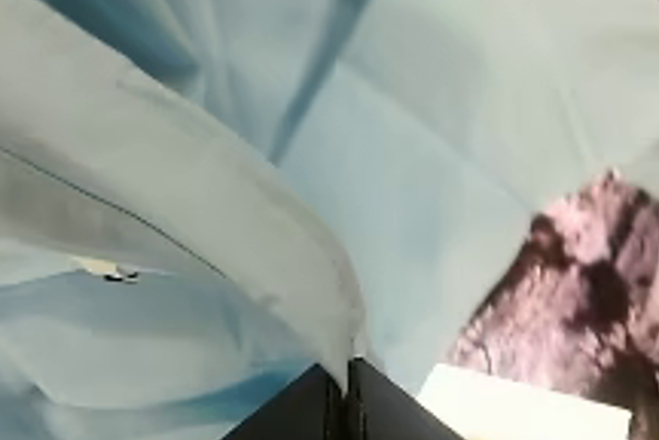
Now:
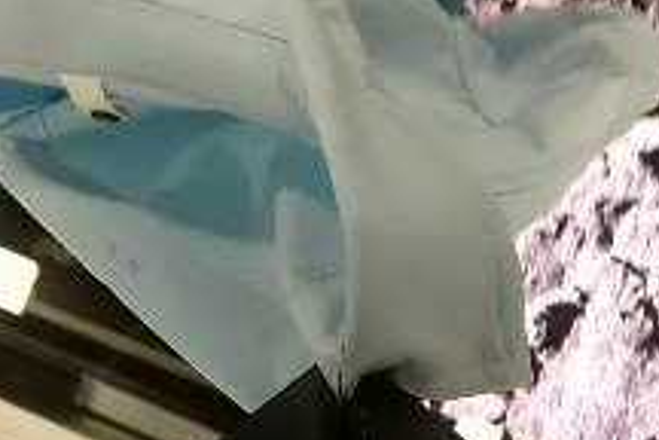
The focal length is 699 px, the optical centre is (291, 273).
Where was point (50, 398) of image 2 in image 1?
out of view
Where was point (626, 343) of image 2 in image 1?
[552, 338]
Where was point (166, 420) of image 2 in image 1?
out of view
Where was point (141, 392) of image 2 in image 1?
out of view
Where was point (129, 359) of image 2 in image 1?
out of view
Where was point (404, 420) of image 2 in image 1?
on the gripper
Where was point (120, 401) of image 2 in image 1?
out of view
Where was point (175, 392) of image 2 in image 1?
out of view
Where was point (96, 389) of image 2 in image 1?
out of view
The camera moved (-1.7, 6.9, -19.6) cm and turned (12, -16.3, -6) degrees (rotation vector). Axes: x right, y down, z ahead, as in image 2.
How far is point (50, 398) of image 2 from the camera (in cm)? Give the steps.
In image 1: out of view, so can't triangulate
Depth by eye ≈ 55.9 cm
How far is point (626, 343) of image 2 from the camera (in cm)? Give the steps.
In image 1: (552, 338)
Lens distortion: small
Without the rotation = (552, 338) rotated by (-12, 16.3, 6) degrees = (817, 563)
Shift in y = 563 − 343 = 220 px
Pixels from centre = 563 − 273 = 290 px
Depth = (focal length × move down − pixels from centre × move ahead) / shift = (699 × 6.9 − 290 × (-19.6)) / 220 = (4823.1 − (-5684)) / 220 = 10507.1 / 220 = 47.8 cm
